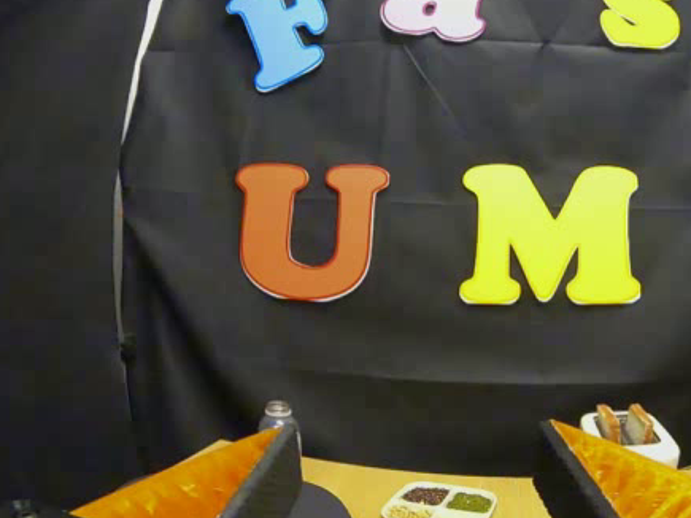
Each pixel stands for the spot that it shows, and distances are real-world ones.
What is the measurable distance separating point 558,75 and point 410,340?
24.98 inches

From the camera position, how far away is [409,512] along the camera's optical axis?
662 mm

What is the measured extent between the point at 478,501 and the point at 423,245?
1.683 ft

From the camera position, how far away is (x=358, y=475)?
825mm

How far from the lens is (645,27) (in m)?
0.78

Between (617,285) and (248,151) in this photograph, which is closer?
(617,285)

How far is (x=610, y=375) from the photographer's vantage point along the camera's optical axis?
0.81 meters

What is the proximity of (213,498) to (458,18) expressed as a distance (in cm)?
103.8

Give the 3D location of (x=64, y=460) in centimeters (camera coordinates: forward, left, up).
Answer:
(91.1, 64.0, -51.0)

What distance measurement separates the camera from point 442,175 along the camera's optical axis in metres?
0.91

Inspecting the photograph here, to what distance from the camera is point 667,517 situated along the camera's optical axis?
76 mm

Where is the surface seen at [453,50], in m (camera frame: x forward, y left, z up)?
(0.906, -0.202, 0.467)

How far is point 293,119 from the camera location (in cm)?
98.6

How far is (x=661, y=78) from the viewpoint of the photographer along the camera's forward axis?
77.7 cm

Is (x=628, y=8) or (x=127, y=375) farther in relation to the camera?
(x=127, y=375)

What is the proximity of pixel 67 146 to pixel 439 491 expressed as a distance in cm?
100.9

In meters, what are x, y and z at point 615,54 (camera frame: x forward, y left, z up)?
(0.805, -0.512, 0.447)

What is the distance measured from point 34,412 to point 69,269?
1.161 ft

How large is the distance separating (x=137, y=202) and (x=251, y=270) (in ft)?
1.07

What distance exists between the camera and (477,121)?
2.932 ft

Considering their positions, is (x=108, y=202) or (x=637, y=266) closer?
(x=637, y=266)
